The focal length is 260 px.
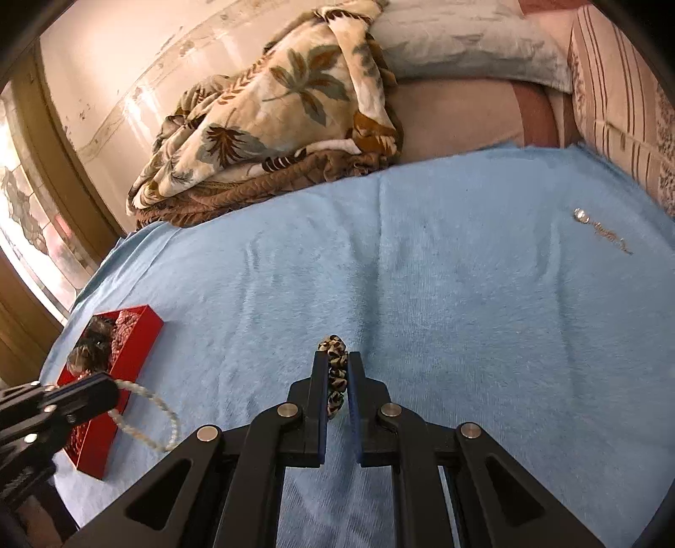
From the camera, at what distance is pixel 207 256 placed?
0.377m

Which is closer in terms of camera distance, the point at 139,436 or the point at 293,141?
the point at 139,436

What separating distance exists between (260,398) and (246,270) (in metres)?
0.175

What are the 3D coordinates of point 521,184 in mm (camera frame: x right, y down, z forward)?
(247, -140, 251)

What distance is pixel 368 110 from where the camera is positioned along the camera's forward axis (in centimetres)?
33.2

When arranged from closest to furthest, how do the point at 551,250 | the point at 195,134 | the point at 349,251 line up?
the point at 551,250 → the point at 349,251 → the point at 195,134

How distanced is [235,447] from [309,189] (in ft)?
1.398

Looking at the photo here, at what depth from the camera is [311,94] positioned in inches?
13.07

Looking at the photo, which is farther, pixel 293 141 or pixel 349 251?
pixel 293 141

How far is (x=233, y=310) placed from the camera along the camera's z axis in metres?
0.261

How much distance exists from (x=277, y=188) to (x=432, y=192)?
29.1 cm

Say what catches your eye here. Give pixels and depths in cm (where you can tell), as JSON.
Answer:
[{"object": "chain", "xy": [599, 230]}, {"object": "leopard-print scrunchie", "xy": [336, 371], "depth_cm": 12.0}]

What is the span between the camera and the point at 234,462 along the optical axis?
0.062 meters

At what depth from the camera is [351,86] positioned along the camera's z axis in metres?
0.323

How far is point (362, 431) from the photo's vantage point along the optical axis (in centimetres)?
7.2

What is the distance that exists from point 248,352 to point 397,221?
0.671 feet

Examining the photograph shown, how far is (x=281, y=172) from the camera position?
431 mm

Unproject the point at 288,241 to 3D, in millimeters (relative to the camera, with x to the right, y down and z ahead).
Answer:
(-55, -62, 318)
